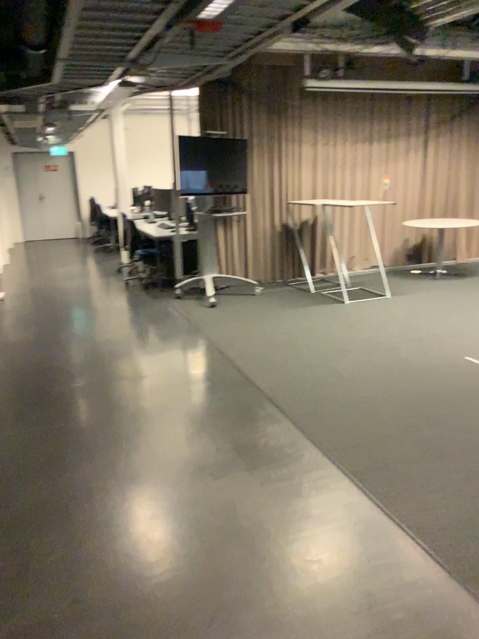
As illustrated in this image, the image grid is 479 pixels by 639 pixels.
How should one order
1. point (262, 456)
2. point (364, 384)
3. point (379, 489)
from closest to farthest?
point (379, 489), point (262, 456), point (364, 384)

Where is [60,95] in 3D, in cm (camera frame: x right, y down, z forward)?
(-133, -162, 391)

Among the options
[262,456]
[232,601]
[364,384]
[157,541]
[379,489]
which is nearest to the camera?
[232,601]

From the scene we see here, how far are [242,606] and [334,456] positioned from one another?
1.13 meters

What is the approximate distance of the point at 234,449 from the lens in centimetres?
298

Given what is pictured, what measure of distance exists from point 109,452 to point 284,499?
1.06 m

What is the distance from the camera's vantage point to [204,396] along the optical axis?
12.1ft

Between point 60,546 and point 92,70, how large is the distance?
98.4 inches

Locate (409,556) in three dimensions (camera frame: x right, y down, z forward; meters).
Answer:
(0.68, 0.97, 2.10)

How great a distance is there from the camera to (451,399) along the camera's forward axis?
3482 mm

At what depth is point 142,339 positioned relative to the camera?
4891 millimetres

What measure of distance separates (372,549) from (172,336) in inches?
123

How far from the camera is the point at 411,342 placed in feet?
15.1

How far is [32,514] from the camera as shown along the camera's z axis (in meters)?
2.44

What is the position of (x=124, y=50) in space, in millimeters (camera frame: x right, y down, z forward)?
(-564, -1301, 2613)

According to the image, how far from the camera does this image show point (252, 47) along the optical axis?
287cm

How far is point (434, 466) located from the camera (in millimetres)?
2715

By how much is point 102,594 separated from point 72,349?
2973 millimetres

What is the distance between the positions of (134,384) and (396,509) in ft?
7.08

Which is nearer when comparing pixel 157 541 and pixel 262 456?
pixel 157 541

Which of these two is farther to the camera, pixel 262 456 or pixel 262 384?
pixel 262 384

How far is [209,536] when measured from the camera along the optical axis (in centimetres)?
226

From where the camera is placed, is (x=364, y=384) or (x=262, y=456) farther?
(x=364, y=384)
